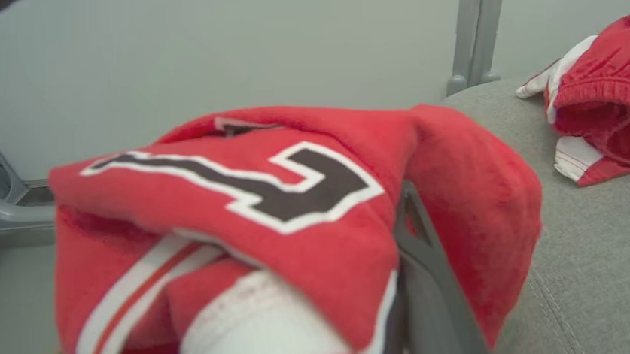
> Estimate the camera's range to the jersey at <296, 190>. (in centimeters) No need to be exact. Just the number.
7
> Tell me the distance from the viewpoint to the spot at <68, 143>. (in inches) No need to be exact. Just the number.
32
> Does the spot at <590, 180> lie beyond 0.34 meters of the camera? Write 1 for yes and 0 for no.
0
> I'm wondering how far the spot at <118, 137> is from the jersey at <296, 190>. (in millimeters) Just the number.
817
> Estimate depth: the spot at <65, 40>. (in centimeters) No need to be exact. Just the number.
67
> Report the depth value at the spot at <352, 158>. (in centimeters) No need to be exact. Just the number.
8
